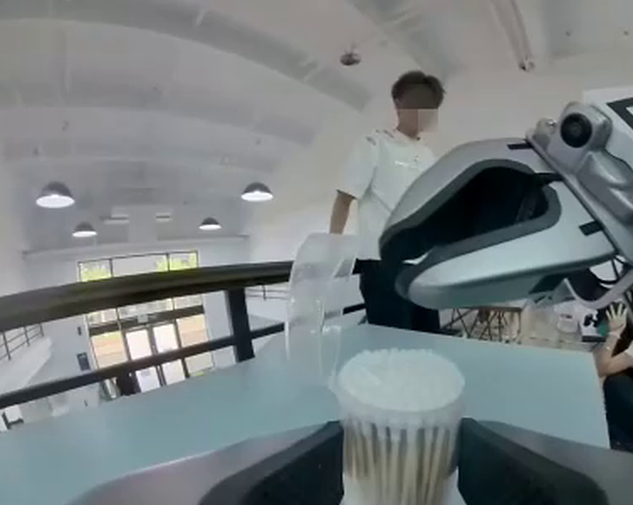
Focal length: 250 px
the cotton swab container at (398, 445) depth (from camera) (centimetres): 6
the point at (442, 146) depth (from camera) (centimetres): 343
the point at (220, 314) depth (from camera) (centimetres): 720
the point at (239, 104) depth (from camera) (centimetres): 410
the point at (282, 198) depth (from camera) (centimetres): 629
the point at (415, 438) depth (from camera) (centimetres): 6
